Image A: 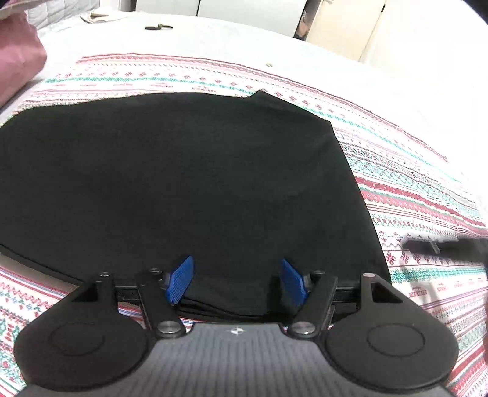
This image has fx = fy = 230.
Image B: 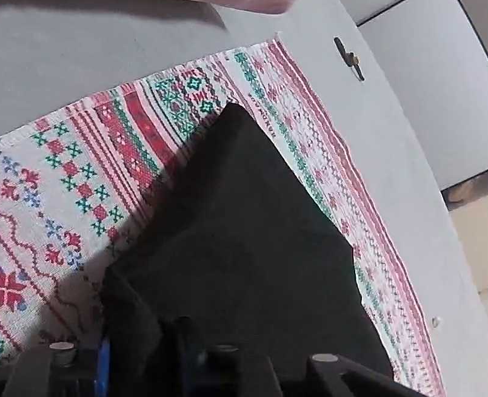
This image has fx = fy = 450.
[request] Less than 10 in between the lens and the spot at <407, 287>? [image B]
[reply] no
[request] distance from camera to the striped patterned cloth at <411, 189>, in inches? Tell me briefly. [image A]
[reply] Somewhere near 12.8 in.
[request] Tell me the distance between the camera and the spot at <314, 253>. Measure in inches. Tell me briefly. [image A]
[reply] 7.5 in from the camera.
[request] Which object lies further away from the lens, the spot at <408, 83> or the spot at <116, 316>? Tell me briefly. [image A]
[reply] The spot at <408, 83> lies farther out.
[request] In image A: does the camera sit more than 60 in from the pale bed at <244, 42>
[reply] no
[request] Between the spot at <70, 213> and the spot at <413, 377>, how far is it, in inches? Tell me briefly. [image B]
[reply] Approximately 18.4 in.
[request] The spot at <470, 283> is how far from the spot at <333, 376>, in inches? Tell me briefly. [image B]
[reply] About 55.6 in, straight-line.
